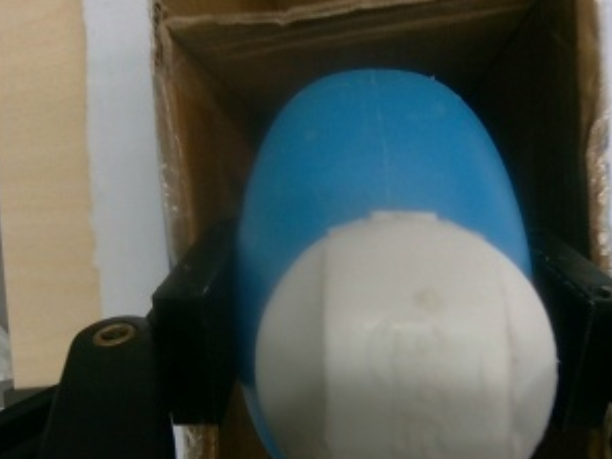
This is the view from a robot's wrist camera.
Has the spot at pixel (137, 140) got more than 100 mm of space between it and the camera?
Yes
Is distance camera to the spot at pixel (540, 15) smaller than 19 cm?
Yes
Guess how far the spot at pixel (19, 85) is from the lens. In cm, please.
32.1
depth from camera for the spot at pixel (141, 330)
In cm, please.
7.3
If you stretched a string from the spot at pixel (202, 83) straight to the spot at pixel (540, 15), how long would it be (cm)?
8.9
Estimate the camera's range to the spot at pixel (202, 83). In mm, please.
126
